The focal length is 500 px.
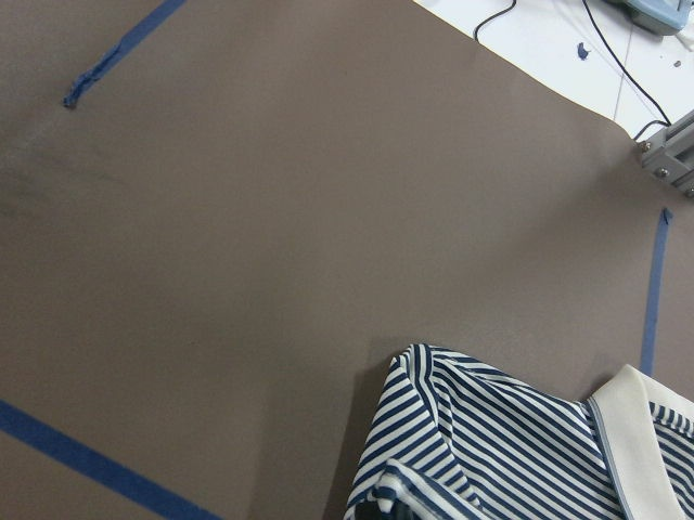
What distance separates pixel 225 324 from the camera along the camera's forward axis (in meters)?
0.261

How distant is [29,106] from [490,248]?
288mm

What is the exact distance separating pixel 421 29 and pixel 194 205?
0.248m

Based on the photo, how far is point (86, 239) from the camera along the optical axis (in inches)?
10.08

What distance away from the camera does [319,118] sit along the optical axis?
1.108 feet

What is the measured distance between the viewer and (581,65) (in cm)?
65.7

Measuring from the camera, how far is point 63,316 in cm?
23.8

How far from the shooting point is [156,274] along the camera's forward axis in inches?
10.25

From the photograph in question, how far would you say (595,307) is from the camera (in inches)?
13.73

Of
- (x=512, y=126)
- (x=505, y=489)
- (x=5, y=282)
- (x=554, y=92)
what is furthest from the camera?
(x=554, y=92)

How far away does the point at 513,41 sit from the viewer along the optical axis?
0.631 metres

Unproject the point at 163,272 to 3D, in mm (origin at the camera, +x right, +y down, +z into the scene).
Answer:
(-96, 5, 262)

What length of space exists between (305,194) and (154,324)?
117 mm

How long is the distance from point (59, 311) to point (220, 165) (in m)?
0.118

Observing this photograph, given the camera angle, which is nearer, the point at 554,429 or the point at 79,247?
the point at 79,247

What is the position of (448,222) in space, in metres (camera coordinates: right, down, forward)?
(0.067, -0.027, 0.336)

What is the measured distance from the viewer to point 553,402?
28.7 centimetres

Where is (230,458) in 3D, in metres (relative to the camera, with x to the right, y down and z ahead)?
(-0.055, 0.092, 0.236)

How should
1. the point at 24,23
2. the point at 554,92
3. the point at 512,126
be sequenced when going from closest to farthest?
the point at 24,23, the point at 512,126, the point at 554,92

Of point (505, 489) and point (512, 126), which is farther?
point (512, 126)

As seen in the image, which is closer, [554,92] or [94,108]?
[94,108]

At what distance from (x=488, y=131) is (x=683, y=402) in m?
0.231

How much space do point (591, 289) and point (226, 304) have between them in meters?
0.251
